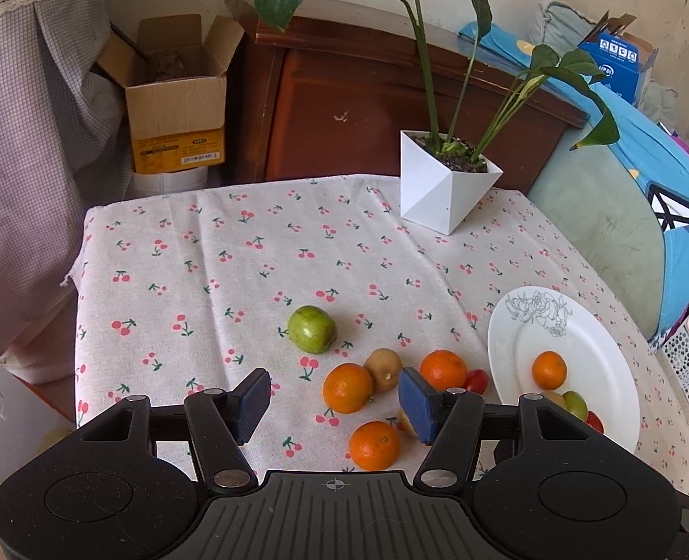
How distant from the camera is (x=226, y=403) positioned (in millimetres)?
97

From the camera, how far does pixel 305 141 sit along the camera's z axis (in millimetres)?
332

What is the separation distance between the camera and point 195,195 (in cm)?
31.0

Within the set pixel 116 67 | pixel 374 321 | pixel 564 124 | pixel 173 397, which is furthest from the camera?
pixel 564 124

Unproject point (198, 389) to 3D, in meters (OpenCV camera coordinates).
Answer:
(-0.086, 0.064, 0.190)

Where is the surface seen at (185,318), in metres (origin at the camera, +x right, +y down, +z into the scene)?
(-0.108, 0.026, 0.222)

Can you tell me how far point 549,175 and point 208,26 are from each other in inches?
26.11

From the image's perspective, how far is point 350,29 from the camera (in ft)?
0.777

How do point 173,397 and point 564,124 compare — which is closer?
point 173,397

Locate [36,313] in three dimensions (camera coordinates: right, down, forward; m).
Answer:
(-0.404, 0.040, 0.331)

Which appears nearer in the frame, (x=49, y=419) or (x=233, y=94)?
(x=49, y=419)

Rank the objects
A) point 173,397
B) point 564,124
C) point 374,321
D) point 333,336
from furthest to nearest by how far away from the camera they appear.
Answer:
point 564,124 → point 374,321 → point 333,336 → point 173,397

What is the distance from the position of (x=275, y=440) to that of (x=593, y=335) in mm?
333

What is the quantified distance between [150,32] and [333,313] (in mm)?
612

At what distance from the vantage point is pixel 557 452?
0.061 metres

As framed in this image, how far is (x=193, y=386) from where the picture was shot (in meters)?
0.191

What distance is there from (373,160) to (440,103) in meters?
0.101

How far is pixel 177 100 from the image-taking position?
1.146ft

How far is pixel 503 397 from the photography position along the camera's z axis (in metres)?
0.229

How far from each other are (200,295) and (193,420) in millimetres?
174

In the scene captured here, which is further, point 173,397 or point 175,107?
point 175,107

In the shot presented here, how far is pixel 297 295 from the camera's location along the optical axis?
26.5 centimetres

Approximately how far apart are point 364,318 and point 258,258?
0.097 metres
